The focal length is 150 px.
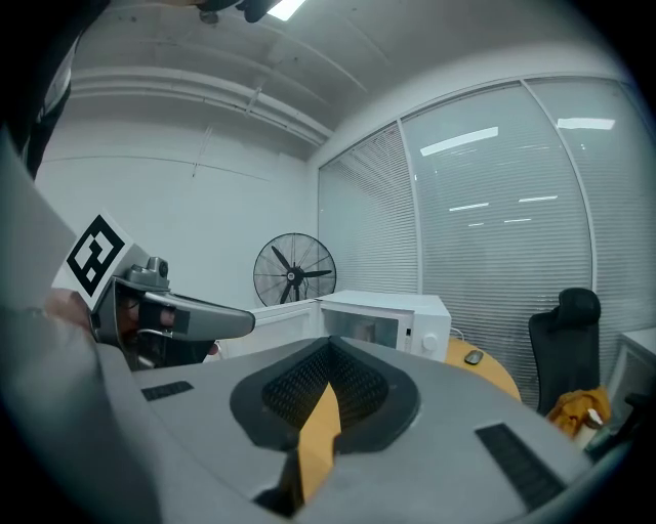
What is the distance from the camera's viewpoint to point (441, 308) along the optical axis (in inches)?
15.34

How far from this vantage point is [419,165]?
0.922 metres

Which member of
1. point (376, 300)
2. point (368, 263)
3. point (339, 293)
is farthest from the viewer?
point (368, 263)

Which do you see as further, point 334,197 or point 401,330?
point 334,197

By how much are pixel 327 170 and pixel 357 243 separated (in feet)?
3.330

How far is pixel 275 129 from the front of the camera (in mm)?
1698

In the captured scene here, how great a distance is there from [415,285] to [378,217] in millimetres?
590

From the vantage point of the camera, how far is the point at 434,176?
85.5 cm

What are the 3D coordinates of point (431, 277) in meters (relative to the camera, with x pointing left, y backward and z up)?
(-0.648, -0.885, -0.103)

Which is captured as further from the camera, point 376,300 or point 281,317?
point 376,300

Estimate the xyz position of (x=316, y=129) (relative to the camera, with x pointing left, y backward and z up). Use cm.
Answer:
(15.6, -150.3, 156.9)

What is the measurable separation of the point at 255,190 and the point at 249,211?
0.260 metres

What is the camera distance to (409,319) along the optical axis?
40.1 centimetres

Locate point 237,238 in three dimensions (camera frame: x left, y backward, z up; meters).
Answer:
(0.928, -1.423, 0.231)

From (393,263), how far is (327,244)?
752 millimetres

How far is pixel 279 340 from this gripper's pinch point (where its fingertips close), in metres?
0.408

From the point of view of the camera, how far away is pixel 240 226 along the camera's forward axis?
4.743ft

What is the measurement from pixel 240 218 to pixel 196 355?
1.644 metres

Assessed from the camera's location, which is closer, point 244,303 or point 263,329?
point 263,329

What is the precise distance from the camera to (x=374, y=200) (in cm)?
121.8

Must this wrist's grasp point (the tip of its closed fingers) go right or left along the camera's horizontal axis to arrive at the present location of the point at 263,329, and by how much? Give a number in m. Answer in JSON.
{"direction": "left", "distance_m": 0.177}

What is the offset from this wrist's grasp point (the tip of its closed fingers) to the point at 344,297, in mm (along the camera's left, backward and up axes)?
(-70, -514, -92)

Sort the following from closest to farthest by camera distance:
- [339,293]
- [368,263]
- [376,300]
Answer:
[376,300], [339,293], [368,263]

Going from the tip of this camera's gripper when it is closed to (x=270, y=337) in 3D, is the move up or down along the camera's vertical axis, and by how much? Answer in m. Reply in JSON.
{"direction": "down", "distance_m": 0.168}

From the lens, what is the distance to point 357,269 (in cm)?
133.4

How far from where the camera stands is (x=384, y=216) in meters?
1.148

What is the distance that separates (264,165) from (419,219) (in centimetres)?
177.9
